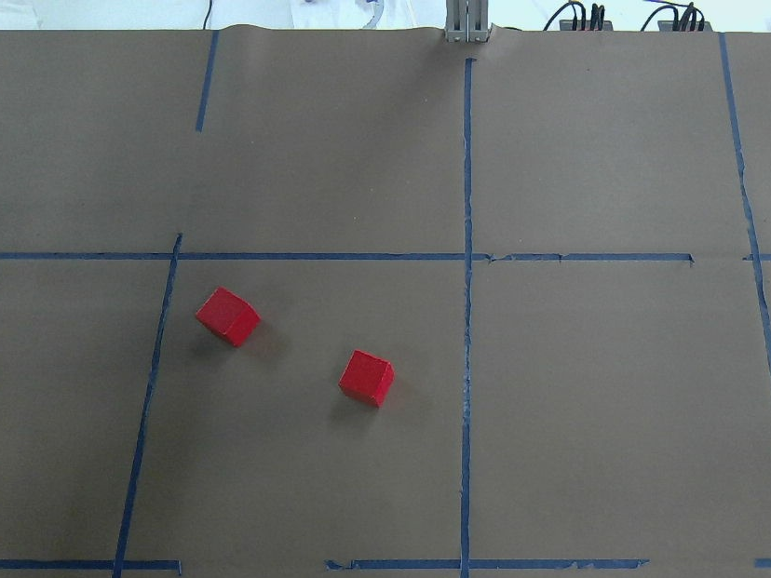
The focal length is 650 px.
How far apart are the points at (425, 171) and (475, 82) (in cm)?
17.7
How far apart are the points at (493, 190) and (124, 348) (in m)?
0.539
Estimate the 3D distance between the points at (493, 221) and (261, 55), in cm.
46.7
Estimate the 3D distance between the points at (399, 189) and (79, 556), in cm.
60.8
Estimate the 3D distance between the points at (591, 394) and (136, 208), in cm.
68.8
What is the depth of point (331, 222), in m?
0.920
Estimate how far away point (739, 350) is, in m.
0.852
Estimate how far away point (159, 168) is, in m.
0.941
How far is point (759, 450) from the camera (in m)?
0.803
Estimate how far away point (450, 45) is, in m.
1.022
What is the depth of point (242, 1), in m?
1.198
